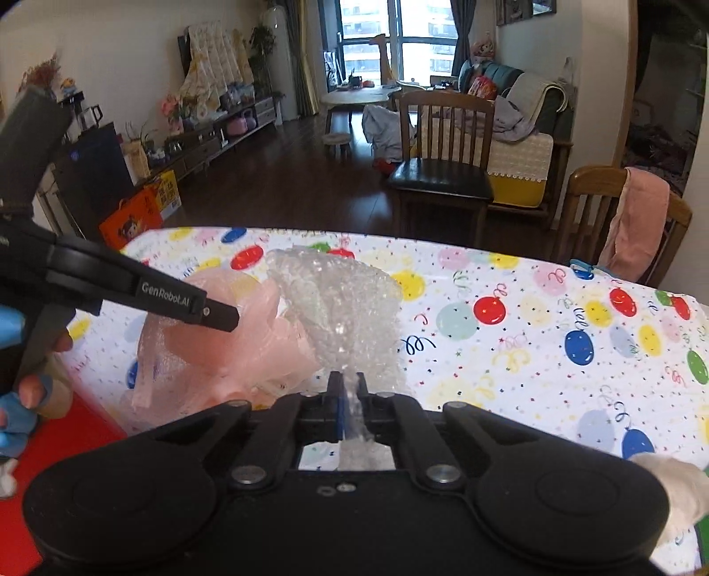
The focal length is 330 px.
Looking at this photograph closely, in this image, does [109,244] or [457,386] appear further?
[109,244]

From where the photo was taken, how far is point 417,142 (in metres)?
1.43

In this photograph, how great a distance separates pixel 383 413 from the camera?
0.10 m

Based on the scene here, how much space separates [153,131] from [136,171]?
0.61m

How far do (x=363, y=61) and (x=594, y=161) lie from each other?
369.0 centimetres

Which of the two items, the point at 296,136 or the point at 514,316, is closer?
the point at 514,316

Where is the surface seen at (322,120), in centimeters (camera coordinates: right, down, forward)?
(-32.2, -233.0, 374.3)

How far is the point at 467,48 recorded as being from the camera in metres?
3.03

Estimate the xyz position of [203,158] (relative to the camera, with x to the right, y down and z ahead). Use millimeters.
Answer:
(-1299, -1309, 2574)

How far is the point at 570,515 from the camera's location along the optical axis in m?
0.04

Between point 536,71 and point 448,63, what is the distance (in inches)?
92.54

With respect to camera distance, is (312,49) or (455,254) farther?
(312,49)

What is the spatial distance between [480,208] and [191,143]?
2.50 meters

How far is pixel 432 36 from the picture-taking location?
3184 mm

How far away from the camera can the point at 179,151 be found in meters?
2.32

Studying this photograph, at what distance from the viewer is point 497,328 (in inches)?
12.12

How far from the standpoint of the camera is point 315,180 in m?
2.36
